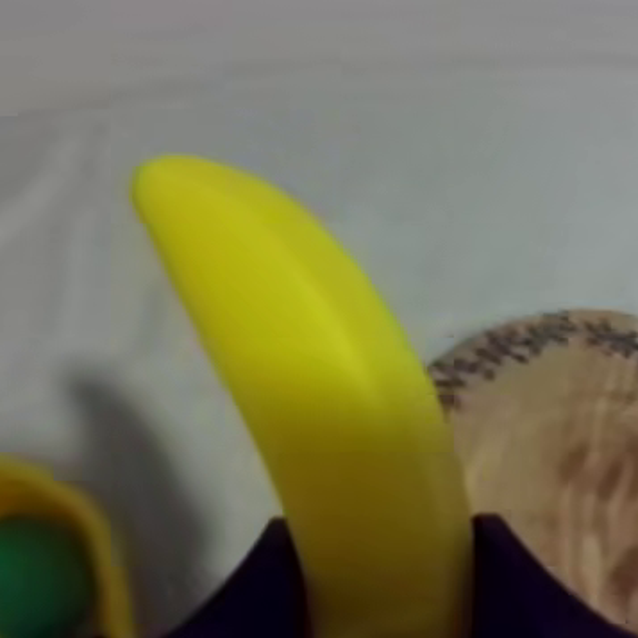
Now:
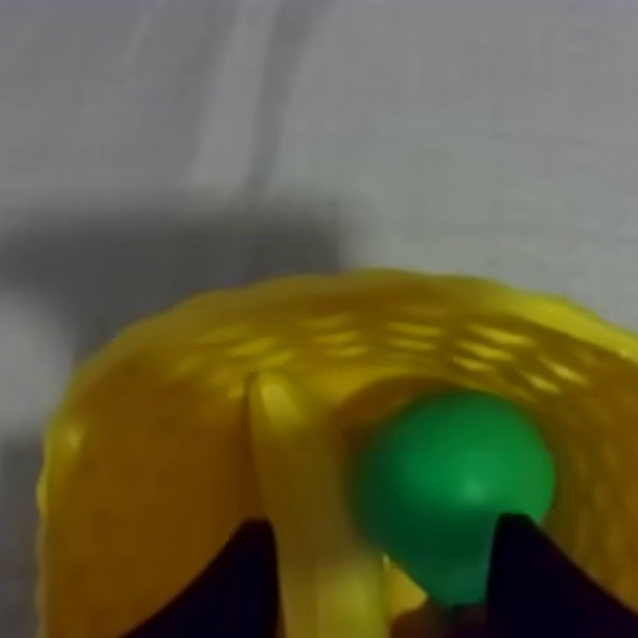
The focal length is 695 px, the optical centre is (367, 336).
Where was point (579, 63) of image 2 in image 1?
[127, 302]
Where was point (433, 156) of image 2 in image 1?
[34, 393]
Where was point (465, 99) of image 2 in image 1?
[52, 348]
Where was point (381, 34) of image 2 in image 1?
[0, 312]
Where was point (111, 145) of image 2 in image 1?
out of view
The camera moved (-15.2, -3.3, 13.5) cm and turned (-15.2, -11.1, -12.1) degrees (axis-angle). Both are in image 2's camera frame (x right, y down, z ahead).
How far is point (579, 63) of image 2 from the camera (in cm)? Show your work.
Same point in image 1: (127, 302)
Lens distortion: too large to triangulate
Estimated depth ≈ 29.5 cm
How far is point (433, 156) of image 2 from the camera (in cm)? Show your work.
Same point in image 1: (34, 393)
Lens distortion: too large to triangulate
Estimated depth ≈ 29.2 cm
